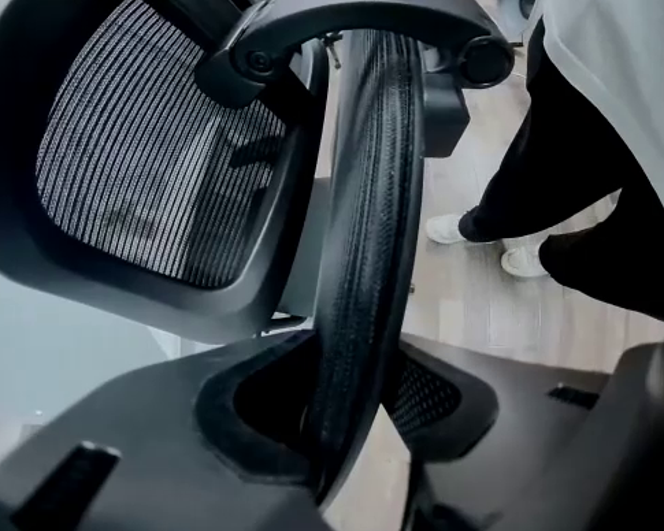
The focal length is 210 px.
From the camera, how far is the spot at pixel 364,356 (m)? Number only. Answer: 0.086
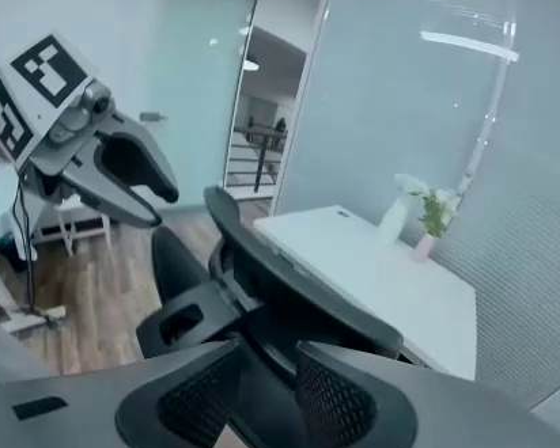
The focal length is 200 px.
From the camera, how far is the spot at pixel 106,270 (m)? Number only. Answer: 1.100
